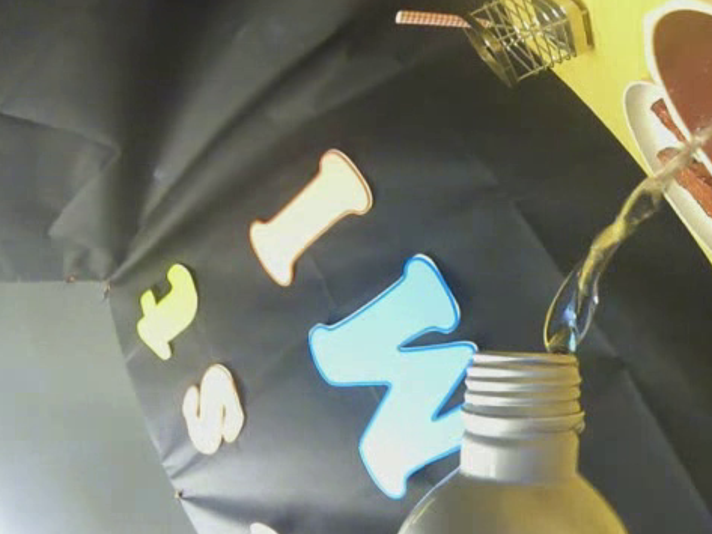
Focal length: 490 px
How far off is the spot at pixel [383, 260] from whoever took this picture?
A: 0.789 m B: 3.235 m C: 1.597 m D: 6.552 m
A

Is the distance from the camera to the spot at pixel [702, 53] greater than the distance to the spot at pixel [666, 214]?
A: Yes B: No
B

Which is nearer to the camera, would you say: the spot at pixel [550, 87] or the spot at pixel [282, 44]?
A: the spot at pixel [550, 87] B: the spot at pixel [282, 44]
A

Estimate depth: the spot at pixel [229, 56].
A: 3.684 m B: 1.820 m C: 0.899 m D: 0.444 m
C

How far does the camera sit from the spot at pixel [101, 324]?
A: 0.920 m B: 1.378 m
B

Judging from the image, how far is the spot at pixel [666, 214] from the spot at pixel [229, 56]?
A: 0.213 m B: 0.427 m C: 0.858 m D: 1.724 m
C

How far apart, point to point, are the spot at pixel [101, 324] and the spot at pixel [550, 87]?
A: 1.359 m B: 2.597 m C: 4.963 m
A

